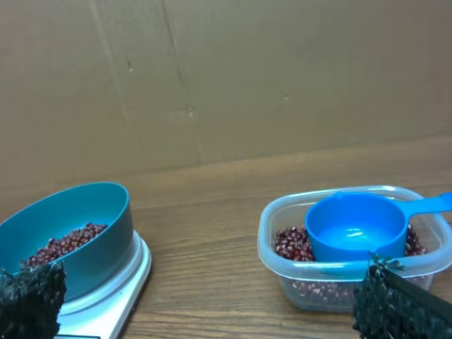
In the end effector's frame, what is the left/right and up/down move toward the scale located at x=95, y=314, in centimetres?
left 12.4 centimetres, then down 19.6 centimetres
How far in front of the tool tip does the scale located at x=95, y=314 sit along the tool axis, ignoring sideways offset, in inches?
around 5.9 inches
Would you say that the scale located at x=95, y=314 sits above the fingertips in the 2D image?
no
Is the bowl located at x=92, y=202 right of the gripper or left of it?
left
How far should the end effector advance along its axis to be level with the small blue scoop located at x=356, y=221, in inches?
around 7.8 inches
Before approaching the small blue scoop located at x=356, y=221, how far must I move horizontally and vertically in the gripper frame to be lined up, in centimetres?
right 14.8 centimetres, then down 11.4 centimetres
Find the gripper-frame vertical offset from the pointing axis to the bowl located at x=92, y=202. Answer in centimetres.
down 14.6 centimetres
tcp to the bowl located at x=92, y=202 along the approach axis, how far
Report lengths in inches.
around 11.3 inches
